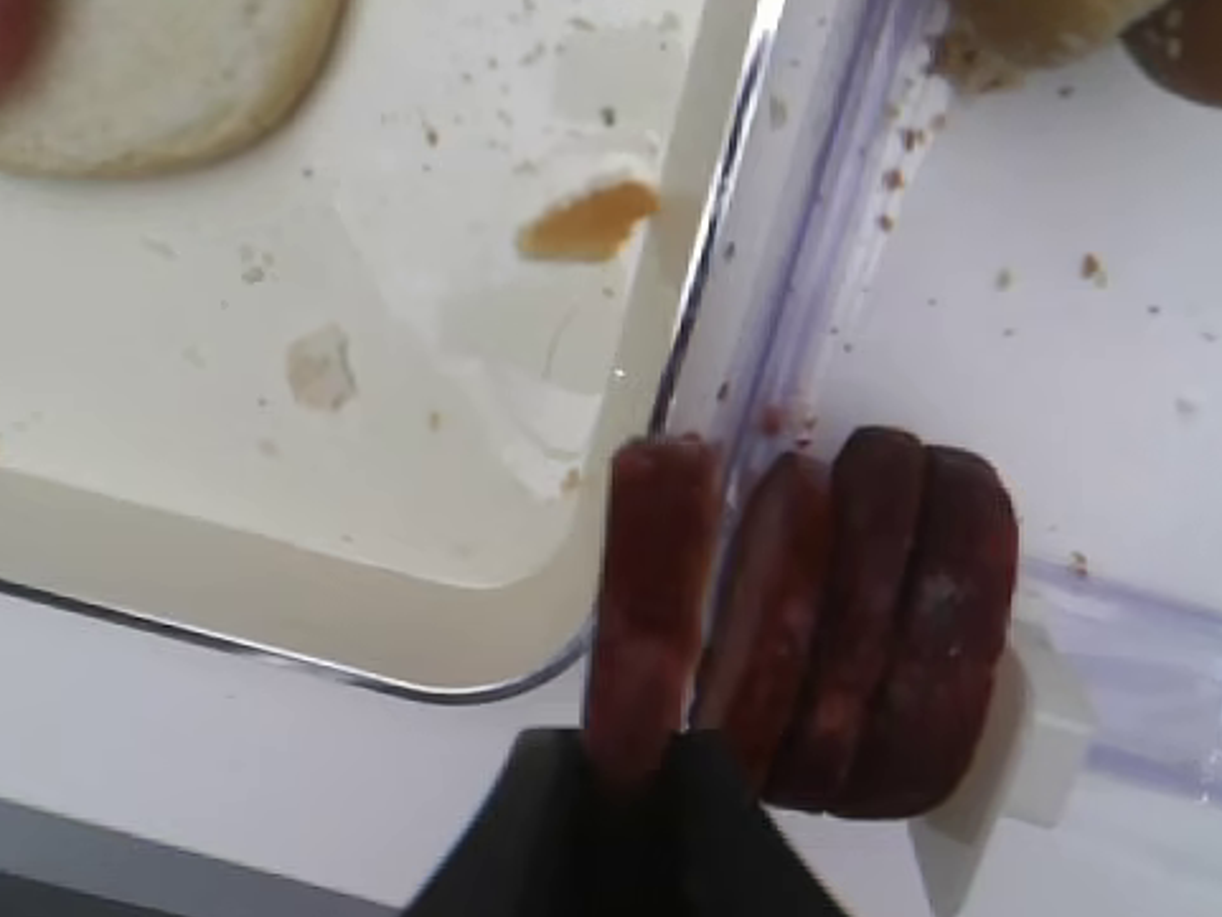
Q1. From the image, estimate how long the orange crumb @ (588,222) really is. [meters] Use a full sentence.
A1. Tip to tip, the orange crumb @ (588,222) measures about 0.024 meters.

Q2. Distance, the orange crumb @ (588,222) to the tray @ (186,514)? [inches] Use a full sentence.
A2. The 3D distance between the orange crumb @ (588,222) and the tray @ (186,514) comes to 3.5 inches.

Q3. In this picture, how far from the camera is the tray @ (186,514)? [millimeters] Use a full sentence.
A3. The tray @ (186,514) appears at a camera distance of 223 millimeters.

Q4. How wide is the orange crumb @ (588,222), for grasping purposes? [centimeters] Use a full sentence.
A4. To fit around the orange crumb @ (588,222), the fingers should spread 1.2 centimeters.

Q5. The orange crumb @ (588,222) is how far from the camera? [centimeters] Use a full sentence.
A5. In this image, the depth of the orange crumb @ (588,222) is roughly 20.0 centimeters.

